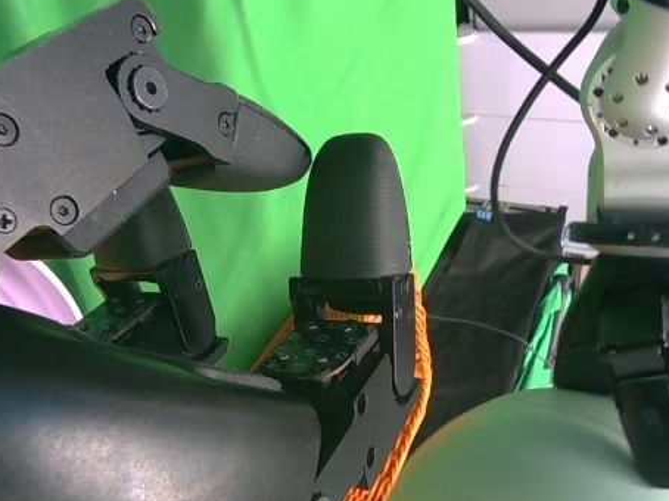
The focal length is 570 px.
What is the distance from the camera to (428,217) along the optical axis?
28.47 inches

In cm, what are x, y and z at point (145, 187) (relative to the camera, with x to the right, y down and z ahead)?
(-3.7, -1.2, 11.3)

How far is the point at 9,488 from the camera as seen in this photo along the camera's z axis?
6.1 cm

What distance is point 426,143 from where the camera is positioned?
67.7 cm

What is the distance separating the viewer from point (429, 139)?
0.69 metres

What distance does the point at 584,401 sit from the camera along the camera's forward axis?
27.2 cm

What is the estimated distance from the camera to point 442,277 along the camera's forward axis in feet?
3.81

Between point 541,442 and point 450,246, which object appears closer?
point 541,442

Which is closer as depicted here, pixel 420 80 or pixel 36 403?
pixel 36 403

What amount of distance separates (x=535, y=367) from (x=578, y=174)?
4.849 feet

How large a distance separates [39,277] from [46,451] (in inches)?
7.64

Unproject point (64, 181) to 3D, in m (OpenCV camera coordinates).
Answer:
(-0.047, -0.012, 0.098)

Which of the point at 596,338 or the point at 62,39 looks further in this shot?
the point at 596,338

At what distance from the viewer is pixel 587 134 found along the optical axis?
219.9cm

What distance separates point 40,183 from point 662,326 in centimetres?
24.3

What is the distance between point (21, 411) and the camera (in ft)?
0.21

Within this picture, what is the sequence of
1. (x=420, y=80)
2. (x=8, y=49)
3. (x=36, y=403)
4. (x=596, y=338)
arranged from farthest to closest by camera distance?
(x=420, y=80)
(x=596, y=338)
(x=8, y=49)
(x=36, y=403)

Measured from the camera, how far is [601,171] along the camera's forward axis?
11.08 inches

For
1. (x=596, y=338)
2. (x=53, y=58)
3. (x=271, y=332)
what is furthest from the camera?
(x=271, y=332)

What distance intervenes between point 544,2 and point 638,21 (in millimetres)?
2126

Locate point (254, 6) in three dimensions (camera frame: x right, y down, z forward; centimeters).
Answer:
(-5.1, -15.6, 37.3)

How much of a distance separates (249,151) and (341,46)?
0.37 m

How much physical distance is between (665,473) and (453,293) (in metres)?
0.92
